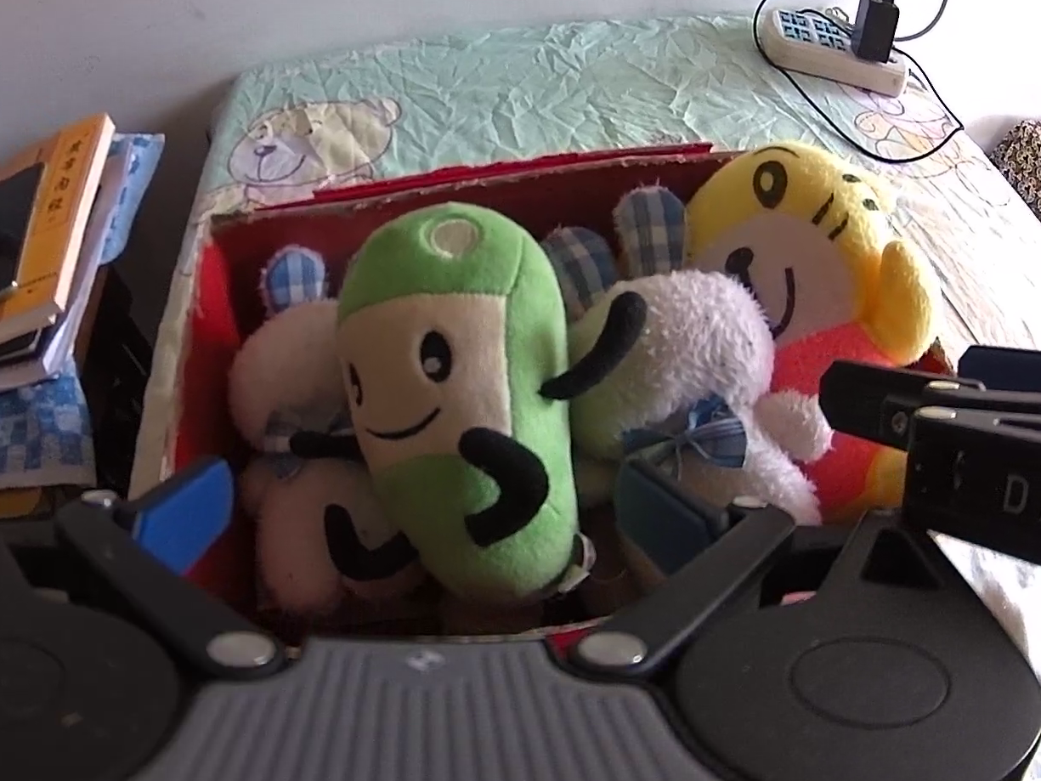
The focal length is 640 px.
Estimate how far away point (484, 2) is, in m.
0.617
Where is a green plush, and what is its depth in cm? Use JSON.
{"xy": [459, 384], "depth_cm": 17.6}
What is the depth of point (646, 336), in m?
0.181
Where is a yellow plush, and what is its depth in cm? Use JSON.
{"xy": [799, 223], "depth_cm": 20.6}
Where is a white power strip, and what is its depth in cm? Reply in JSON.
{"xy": [803, 42], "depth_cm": 53.2}
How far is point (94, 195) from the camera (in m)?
0.492
